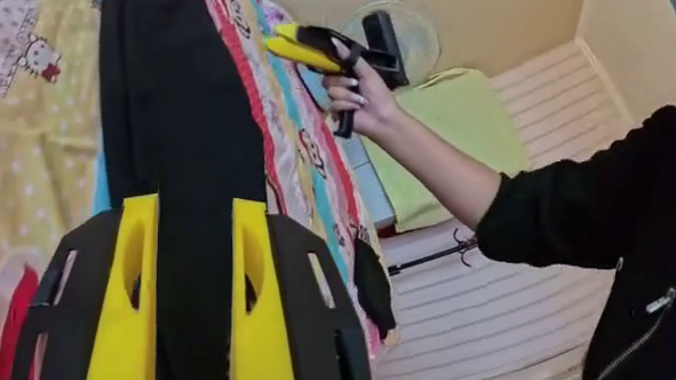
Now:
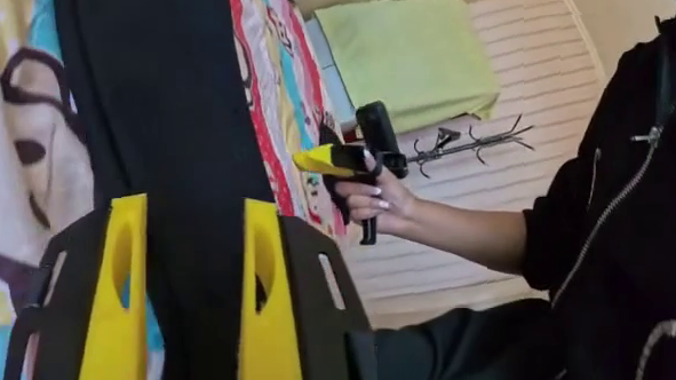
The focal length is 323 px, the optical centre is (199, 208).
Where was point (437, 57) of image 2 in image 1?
[469, 140]
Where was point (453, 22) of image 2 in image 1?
[480, 100]
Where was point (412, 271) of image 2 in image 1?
[460, 360]
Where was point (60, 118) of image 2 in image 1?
hidden
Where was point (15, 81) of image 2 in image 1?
hidden
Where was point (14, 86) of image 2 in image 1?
hidden
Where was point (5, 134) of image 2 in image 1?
hidden
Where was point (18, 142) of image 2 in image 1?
hidden
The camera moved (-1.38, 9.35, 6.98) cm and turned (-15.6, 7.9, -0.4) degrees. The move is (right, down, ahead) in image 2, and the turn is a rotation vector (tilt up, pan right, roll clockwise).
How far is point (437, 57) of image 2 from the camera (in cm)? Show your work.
In image 1: (469, 140)
Lens distortion: too large to triangulate
Estimated depth ≈ 170.7 cm
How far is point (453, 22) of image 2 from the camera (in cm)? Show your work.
In image 1: (480, 100)
Lens distortion: too large to triangulate
Estimated depth ≈ 164.6 cm
